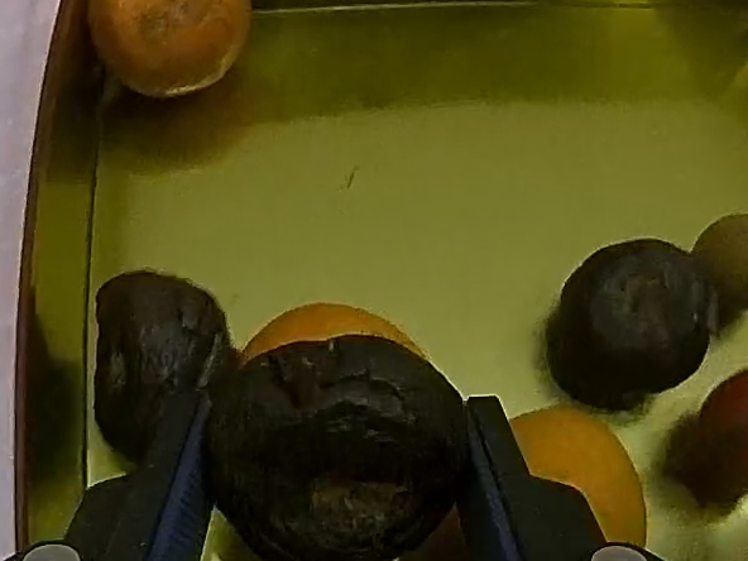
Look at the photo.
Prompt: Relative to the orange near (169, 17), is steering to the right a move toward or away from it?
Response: away from

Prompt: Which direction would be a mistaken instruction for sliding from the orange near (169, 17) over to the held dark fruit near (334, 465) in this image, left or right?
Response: left

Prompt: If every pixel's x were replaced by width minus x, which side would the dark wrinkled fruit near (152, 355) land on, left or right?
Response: right

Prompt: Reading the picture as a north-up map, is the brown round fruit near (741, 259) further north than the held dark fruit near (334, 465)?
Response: yes

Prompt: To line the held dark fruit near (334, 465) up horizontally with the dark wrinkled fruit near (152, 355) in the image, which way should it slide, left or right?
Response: left

